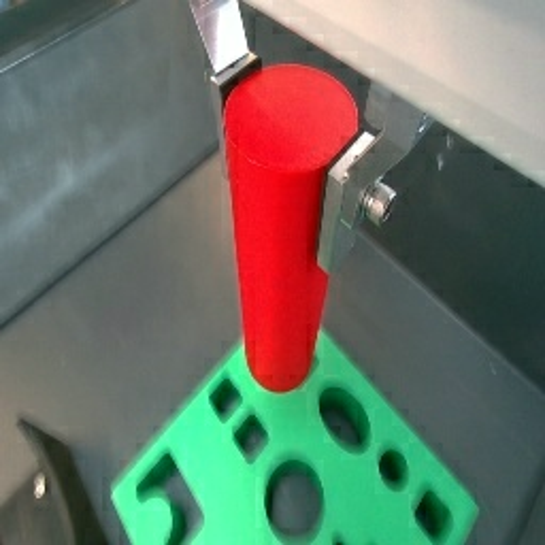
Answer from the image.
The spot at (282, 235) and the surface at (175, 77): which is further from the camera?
surface at (175, 77)
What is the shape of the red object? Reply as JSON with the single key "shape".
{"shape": "cylinder"}
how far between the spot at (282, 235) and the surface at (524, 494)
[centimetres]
36.4
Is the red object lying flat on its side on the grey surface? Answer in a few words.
No, it's upright
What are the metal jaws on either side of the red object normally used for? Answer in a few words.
gripping and holding objects
